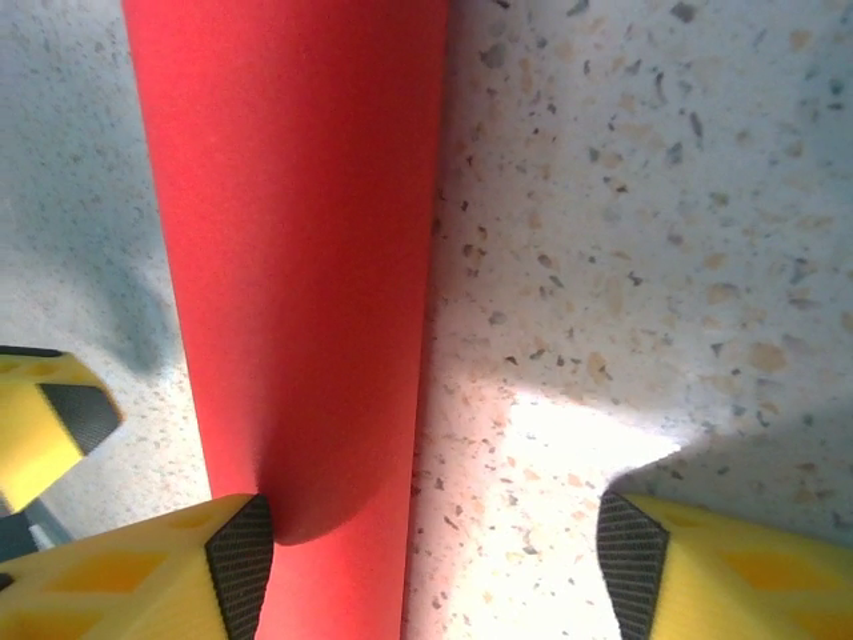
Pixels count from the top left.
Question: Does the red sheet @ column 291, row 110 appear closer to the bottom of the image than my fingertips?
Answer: Nope.

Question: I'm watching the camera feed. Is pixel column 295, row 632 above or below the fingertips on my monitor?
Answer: Below.

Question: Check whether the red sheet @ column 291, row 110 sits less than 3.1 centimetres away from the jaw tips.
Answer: Nope.

